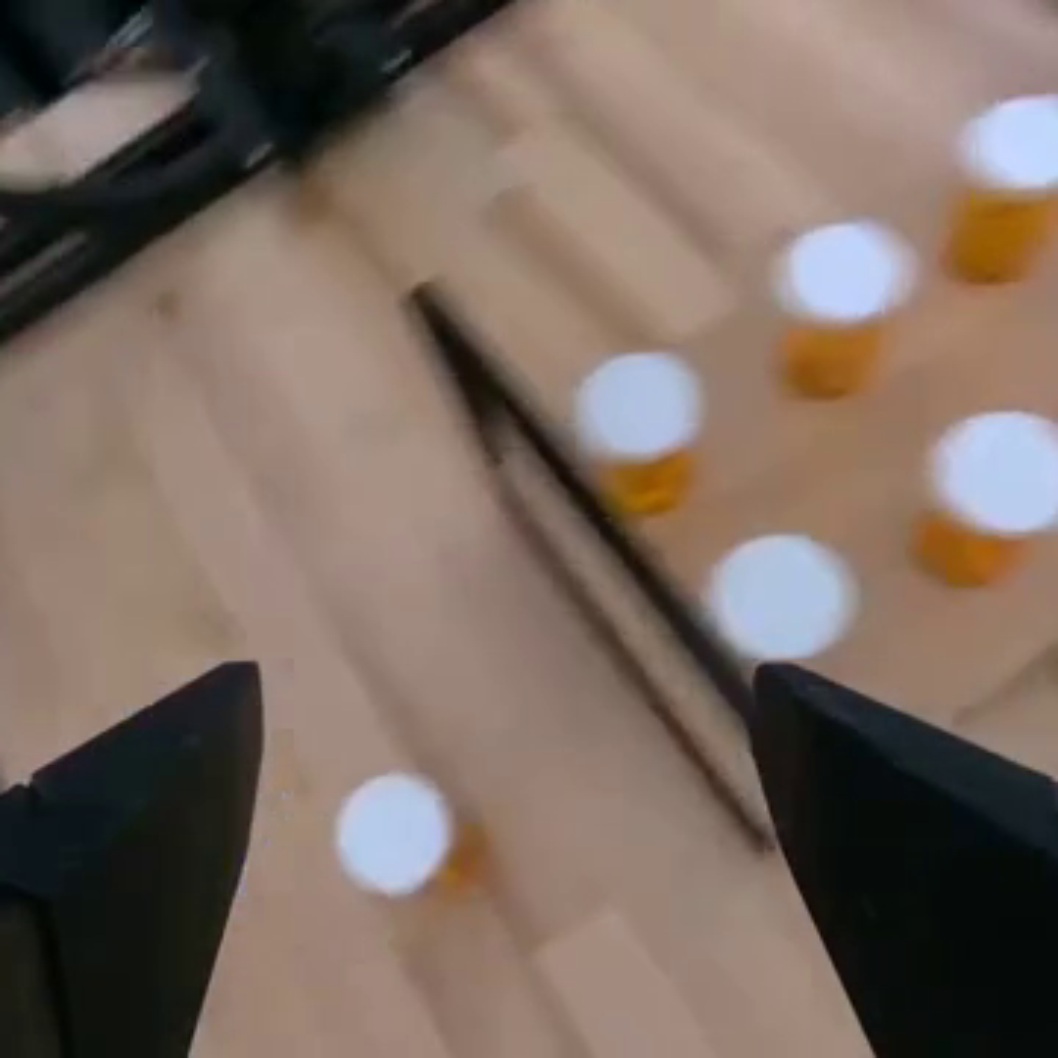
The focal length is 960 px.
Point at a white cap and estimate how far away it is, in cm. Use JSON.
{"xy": [783, 592], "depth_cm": 32.6}
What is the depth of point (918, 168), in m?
0.50
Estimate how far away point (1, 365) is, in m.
0.63
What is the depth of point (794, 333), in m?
0.40
